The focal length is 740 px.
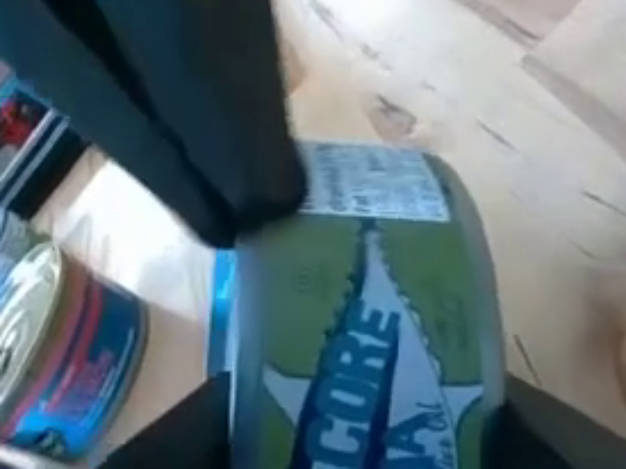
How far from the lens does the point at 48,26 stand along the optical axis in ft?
0.29

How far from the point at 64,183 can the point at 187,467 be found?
18.85 inches

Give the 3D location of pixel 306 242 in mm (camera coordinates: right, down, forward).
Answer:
(-1, 1, 91)

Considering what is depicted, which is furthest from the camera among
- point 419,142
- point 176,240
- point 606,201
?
point 176,240

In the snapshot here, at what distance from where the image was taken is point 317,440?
84 mm

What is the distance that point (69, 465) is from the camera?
0.29 metres

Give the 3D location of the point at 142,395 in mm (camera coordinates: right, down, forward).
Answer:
(-65, 61, 277)

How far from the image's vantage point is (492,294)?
0.09 metres

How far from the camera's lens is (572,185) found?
0.17 meters

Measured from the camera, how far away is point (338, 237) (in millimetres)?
92

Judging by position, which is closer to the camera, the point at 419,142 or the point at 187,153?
the point at 187,153

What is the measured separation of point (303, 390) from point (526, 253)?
3.94 inches

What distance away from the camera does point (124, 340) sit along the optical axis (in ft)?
0.94

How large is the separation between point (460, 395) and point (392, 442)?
0.01 metres

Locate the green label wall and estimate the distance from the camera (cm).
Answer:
(356, 374), 8.6 cm

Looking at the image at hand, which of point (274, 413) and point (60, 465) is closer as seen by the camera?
point (274, 413)

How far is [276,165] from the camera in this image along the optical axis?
9.1 cm
